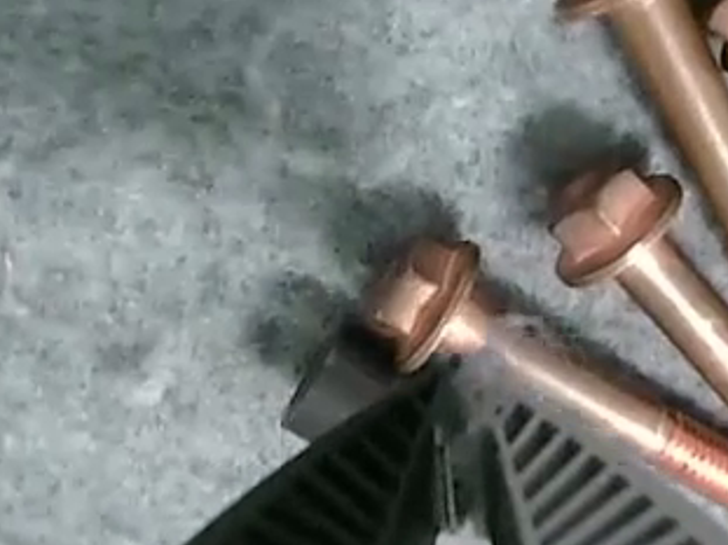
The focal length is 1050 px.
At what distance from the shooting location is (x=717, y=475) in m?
0.154

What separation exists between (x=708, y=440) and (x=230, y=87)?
87 mm

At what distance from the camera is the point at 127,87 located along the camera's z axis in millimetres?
154

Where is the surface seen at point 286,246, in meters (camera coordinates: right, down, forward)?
(-0.011, -0.004, 0.158)

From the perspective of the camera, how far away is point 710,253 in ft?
0.486

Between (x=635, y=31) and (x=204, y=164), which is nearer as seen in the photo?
(x=635, y=31)

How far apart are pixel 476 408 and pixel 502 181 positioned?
4.3 centimetres

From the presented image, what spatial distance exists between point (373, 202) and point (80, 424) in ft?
0.197

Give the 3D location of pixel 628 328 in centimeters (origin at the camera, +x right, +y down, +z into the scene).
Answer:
(3.9, 0.8, 15.4)

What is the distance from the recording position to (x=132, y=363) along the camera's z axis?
0.169 meters

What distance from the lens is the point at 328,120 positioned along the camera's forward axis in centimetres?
15.1

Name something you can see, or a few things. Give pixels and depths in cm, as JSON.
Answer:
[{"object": "bolts", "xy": [694, 160], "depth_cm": 13.8}]

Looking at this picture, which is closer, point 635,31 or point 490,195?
point 635,31

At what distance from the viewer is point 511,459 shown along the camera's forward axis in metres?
0.110

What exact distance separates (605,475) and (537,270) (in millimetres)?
52

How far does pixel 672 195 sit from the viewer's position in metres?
0.136

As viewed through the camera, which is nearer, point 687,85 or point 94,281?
point 687,85

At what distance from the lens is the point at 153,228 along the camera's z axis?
0.161 meters
